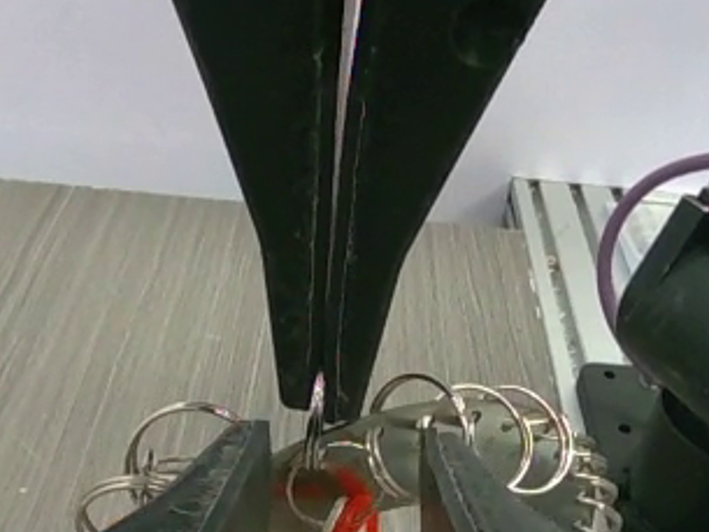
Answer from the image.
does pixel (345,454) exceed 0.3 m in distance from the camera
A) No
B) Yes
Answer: A)
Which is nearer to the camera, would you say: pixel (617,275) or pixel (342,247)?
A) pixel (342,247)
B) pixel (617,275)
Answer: A)
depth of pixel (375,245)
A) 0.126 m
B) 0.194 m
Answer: A)
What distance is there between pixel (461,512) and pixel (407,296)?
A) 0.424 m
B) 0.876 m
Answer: A)
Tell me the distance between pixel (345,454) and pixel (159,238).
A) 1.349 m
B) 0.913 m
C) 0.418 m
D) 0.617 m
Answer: C)
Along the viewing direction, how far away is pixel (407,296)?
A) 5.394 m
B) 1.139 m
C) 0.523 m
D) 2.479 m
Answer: C)
